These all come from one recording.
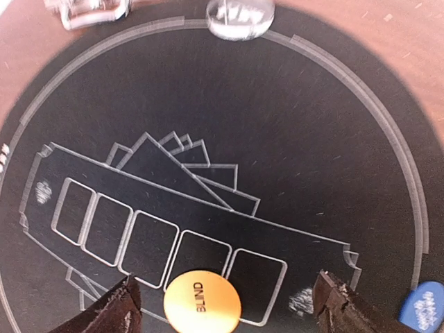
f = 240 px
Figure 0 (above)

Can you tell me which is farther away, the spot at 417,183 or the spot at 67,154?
spot at 67,154
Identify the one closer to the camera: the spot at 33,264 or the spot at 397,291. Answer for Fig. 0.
spot at 397,291
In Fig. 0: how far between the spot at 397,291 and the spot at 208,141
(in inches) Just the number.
6.8
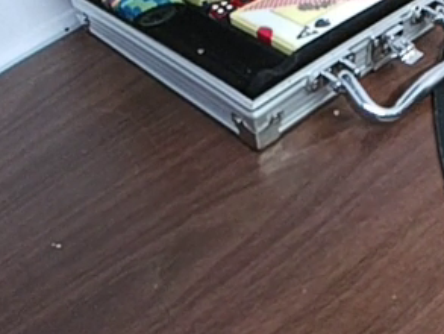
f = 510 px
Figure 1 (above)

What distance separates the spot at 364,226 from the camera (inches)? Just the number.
9.1
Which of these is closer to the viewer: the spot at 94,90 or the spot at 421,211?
spot at 421,211
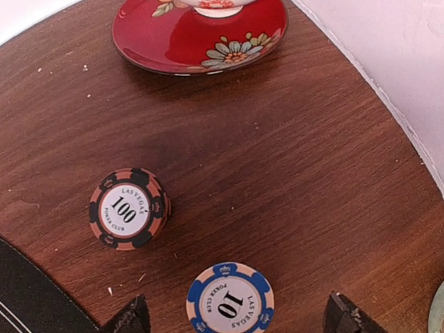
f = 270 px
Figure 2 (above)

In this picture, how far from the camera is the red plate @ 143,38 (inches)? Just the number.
8.3
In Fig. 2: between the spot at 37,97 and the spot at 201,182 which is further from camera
spot at 37,97
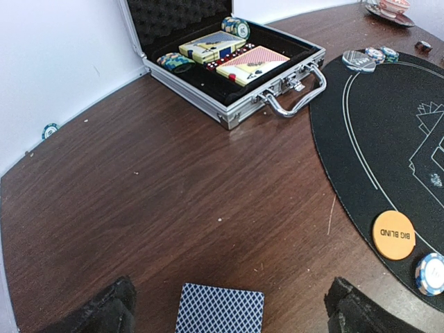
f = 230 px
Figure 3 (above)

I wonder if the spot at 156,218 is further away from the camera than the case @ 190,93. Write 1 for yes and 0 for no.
0
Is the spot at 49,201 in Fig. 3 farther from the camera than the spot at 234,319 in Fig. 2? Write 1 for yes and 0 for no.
1
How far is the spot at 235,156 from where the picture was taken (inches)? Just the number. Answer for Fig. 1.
10.7
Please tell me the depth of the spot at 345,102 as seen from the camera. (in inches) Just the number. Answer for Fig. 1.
11.3
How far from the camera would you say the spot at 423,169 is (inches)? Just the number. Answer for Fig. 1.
9.8
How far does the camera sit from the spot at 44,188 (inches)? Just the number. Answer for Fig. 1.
11.1
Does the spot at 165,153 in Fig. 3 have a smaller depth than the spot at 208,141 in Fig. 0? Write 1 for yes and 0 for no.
0
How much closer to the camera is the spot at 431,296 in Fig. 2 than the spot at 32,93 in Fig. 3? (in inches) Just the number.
5.3
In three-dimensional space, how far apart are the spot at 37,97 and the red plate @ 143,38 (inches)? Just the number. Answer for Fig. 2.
4.5
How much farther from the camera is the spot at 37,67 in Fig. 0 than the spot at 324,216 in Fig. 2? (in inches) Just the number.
1.6
